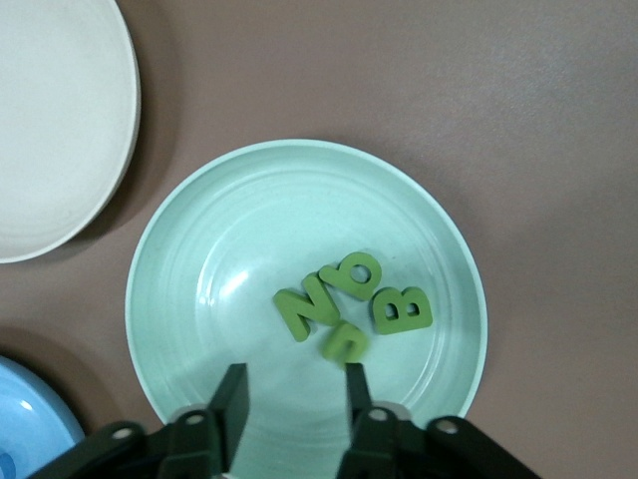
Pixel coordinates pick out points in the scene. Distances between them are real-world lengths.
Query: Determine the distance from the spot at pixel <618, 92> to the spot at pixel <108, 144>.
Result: 11.4 in.
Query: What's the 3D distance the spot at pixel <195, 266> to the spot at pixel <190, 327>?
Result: 1.5 in.
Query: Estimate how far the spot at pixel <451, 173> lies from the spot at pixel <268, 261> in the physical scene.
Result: 4.5 in.
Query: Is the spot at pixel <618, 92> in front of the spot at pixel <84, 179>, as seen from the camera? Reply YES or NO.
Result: YES.
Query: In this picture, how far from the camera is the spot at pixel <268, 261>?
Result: 9.0 in.
